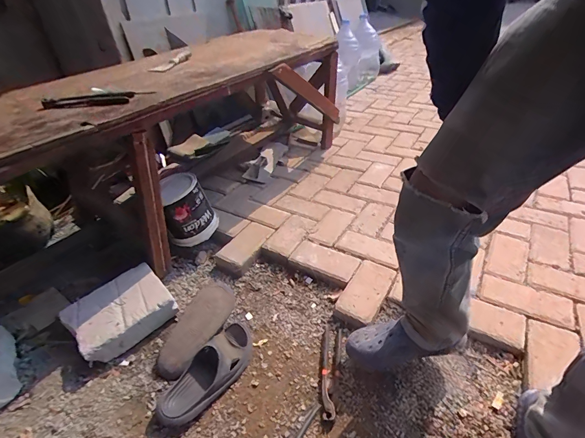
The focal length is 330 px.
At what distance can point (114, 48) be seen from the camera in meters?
1.805

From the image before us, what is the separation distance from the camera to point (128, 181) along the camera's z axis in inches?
61.87

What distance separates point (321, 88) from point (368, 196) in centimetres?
61.5

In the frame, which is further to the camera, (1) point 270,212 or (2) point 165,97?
(1) point 270,212

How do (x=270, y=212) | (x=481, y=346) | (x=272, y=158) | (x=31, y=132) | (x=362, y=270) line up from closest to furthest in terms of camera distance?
(x=31, y=132), (x=481, y=346), (x=362, y=270), (x=270, y=212), (x=272, y=158)

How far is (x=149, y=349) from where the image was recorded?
0.857 metres

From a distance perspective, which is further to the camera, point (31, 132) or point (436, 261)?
point (31, 132)

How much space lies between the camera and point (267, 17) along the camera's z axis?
2.308 m

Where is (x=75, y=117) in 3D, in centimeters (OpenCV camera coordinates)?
(-49.2, -23.0, 74.1)

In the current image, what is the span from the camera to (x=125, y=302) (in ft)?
2.893

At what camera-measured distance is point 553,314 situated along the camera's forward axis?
83.9 centimetres

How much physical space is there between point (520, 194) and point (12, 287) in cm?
124.4

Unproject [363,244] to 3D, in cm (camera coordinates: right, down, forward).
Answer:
(23.9, 8.4, 108.9)

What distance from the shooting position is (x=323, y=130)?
5.681 ft

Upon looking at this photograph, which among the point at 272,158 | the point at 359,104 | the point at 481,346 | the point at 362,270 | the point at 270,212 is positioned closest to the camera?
the point at 481,346

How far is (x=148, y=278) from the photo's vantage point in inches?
36.57

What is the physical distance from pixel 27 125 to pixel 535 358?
4.099 feet

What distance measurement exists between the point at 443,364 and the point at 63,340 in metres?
0.997

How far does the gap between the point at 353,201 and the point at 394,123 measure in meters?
0.940

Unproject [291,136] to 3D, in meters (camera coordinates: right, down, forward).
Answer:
(-0.003, -0.467, 1.844)

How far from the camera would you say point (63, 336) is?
0.901 meters

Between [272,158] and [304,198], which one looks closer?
[304,198]

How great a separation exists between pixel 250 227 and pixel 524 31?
943mm
